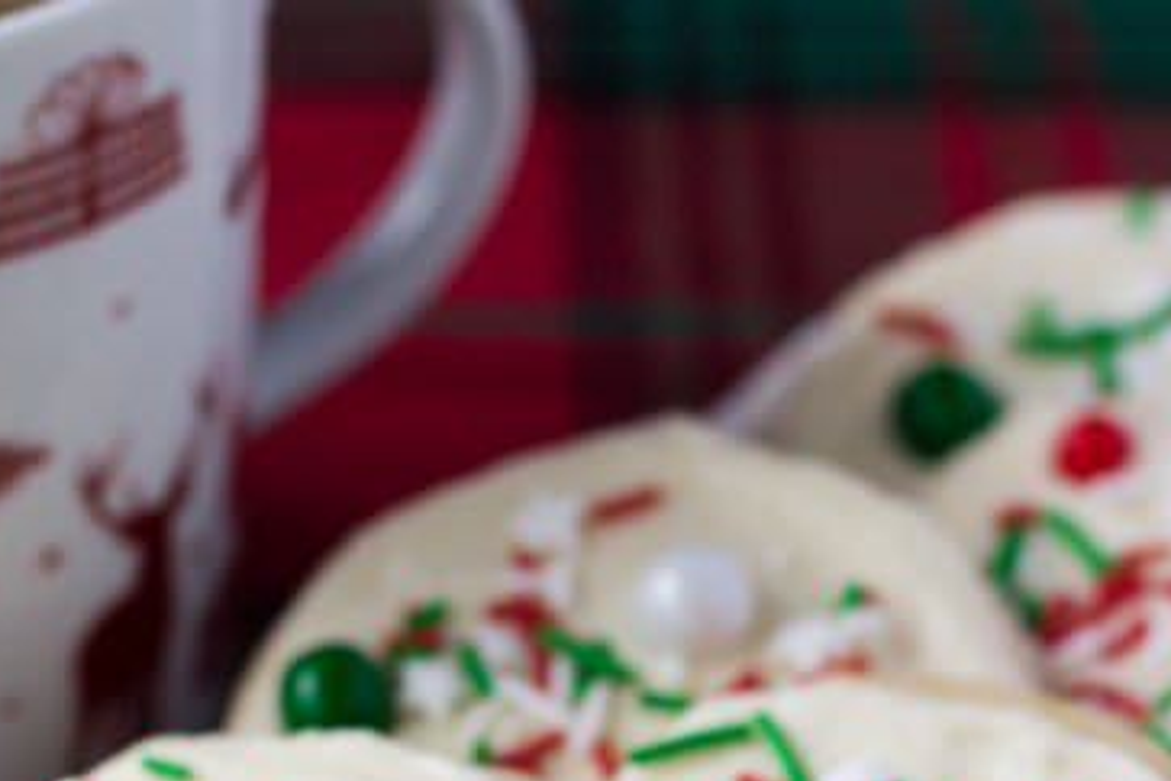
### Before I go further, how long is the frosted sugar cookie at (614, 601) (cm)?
I'd guess 6.5 cm.

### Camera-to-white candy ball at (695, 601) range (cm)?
Its depth is about 43.0 cm.

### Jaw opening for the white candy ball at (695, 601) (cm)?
I'd estimate 1.1 cm.

